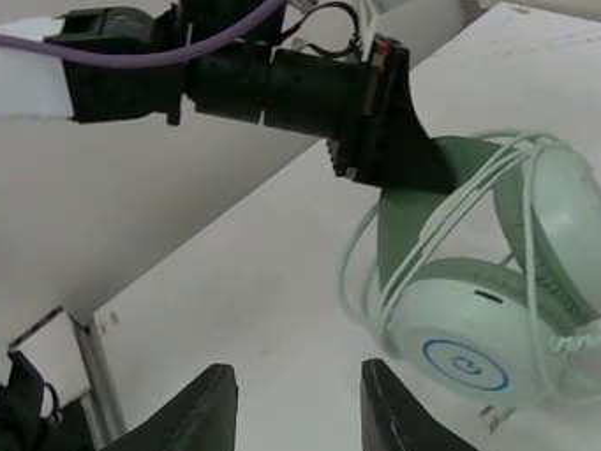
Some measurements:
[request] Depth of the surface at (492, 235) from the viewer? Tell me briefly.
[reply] The surface at (492, 235) is at a depth of 0.648 metres.
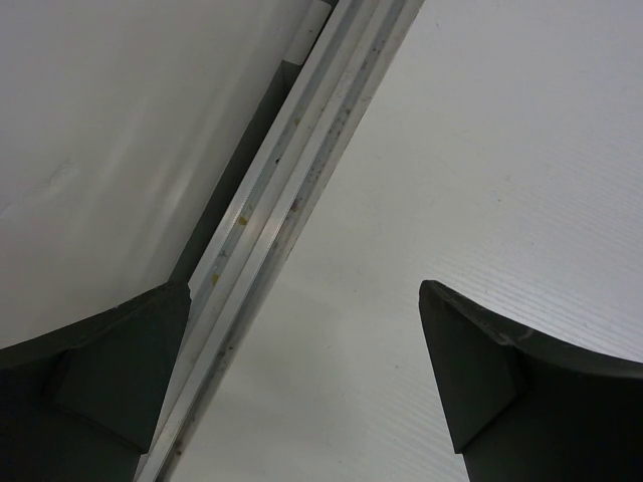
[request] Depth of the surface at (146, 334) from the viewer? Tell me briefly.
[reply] The surface at (146, 334) is at a depth of 0.111 metres.
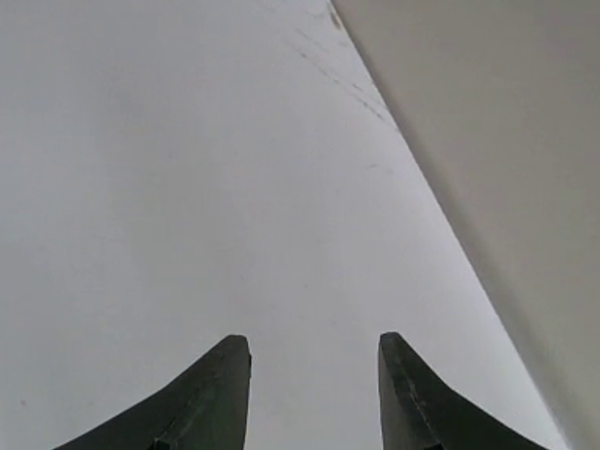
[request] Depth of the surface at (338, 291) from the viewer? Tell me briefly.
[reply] The surface at (338, 291) is at a depth of 0.626 metres.
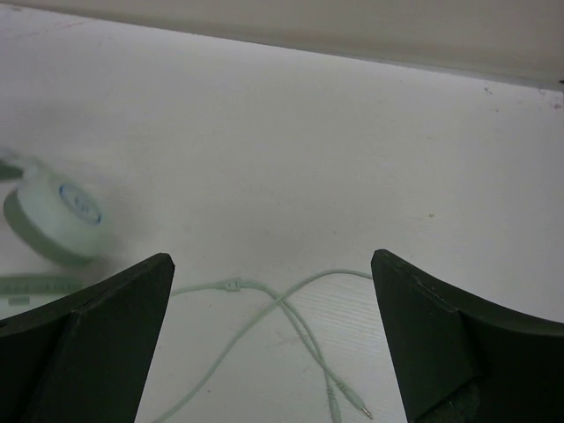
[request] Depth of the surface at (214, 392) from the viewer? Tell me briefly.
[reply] The surface at (214, 392) is at a depth of 0.378 metres.
